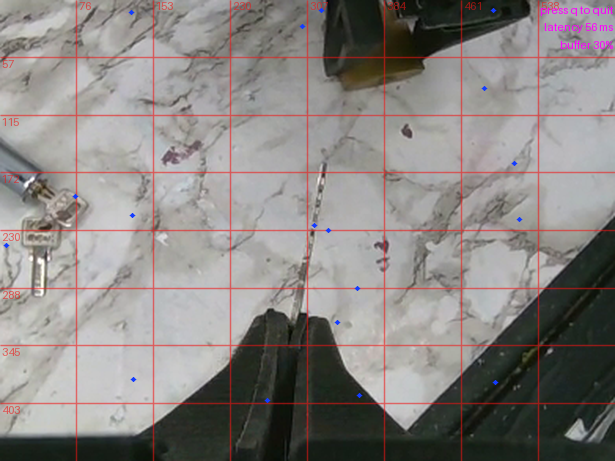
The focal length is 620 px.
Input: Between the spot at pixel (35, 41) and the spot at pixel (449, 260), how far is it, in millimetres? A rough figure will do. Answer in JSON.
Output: {"result_mm": 273}
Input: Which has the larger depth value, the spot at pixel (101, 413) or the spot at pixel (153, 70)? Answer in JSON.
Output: {"result": "spot at pixel (153, 70)"}
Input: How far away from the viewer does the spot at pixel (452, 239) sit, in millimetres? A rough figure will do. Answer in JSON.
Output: {"result_mm": 396}
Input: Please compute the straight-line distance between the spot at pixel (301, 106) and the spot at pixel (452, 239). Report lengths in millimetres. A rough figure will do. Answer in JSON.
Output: {"result_mm": 128}
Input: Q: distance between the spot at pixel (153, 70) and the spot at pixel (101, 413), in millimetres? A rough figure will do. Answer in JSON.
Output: {"result_mm": 192}
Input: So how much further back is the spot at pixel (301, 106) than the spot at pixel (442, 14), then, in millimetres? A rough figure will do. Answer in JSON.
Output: {"result_mm": 72}
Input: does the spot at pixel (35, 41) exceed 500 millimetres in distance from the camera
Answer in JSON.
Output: {"result": false}
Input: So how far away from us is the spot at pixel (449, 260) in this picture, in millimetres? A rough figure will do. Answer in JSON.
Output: {"result_mm": 392}
